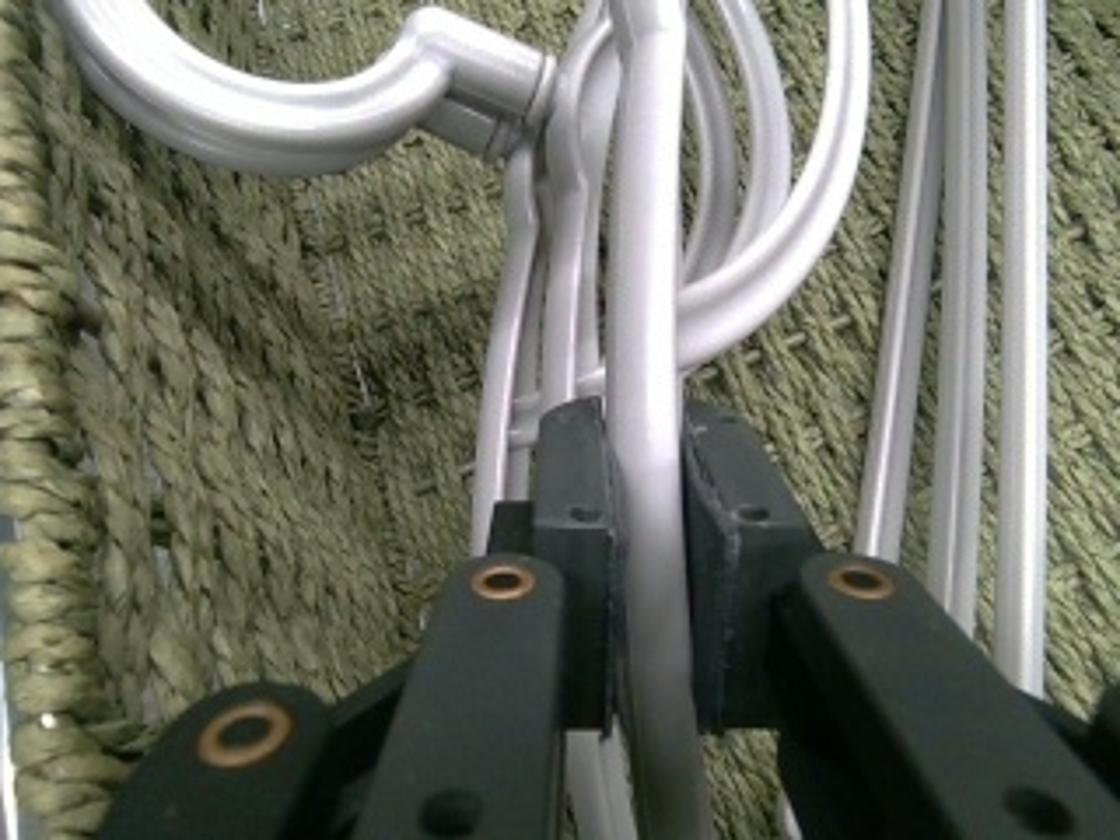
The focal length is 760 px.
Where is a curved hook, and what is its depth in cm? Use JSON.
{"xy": [460, 78], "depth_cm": 13.3}
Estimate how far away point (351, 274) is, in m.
0.210
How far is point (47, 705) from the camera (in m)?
0.071
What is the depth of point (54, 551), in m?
0.074
